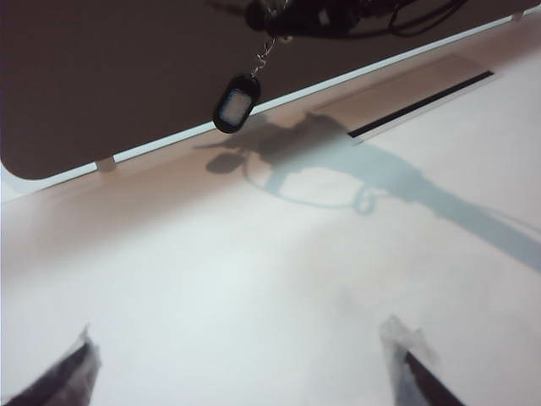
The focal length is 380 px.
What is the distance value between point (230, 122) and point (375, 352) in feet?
1.00

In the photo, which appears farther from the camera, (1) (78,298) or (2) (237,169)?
(2) (237,169)

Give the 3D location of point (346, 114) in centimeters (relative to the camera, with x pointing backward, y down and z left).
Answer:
(-61.7, -14.4, -11.0)

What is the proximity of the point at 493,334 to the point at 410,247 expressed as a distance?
11.3 centimetres

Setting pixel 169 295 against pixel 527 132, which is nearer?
pixel 169 295

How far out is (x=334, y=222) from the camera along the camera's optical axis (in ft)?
1.47

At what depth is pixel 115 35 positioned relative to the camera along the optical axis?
1.347 ft

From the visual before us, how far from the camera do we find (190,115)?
0.53 metres

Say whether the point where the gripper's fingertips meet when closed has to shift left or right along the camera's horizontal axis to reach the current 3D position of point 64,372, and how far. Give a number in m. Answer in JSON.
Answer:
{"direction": "left", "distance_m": 0.037}

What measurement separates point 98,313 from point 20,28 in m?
0.28

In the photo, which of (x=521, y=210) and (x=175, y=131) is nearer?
(x=521, y=210)

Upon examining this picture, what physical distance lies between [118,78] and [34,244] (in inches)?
8.16

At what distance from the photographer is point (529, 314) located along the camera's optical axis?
1.204ft

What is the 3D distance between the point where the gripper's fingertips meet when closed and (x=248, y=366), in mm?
256

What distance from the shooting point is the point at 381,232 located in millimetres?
440

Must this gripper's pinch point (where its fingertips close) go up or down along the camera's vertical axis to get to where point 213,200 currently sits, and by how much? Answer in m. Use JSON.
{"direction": "up", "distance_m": 0.042}

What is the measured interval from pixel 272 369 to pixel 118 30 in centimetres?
37.3

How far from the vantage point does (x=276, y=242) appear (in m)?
0.43

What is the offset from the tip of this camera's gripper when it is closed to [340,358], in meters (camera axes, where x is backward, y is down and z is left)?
(-0.241, 0.097, -0.064)

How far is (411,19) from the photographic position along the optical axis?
2.260ft

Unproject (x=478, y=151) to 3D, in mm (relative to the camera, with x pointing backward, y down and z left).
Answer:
(-549, -74, -286)

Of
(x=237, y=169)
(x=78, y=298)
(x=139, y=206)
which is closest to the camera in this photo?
(x=78, y=298)

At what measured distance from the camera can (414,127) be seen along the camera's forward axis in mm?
593

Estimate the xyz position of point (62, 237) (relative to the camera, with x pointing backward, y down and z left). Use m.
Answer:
(-0.430, 0.037, 0.240)

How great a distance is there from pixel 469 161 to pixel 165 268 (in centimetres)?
42.3

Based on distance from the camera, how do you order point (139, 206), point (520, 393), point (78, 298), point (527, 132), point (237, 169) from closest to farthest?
1. point (520, 393)
2. point (78, 298)
3. point (139, 206)
4. point (237, 169)
5. point (527, 132)

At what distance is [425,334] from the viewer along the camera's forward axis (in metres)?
0.35
